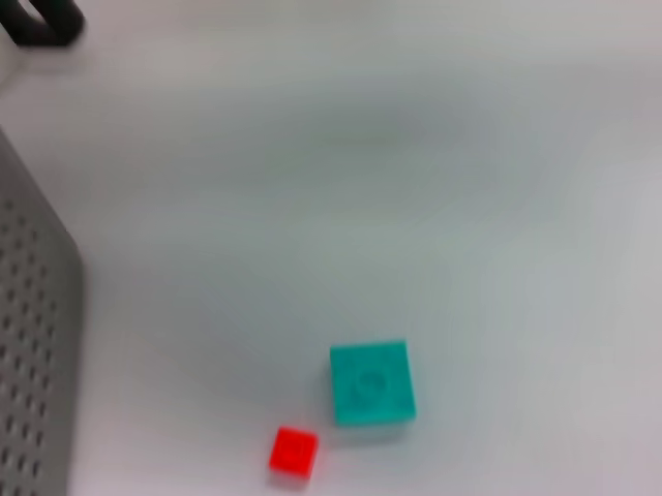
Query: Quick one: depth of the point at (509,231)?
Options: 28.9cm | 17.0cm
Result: 28.9cm
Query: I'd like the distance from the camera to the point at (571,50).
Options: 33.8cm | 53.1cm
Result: 33.8cm
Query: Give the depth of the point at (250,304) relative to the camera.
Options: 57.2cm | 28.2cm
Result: 28.2cm
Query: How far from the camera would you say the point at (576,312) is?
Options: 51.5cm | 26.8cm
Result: 26.8cm
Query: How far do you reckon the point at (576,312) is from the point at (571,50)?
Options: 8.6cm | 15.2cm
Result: 15.2cm
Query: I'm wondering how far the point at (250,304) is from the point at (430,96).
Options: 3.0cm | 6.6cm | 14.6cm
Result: 14.6cm
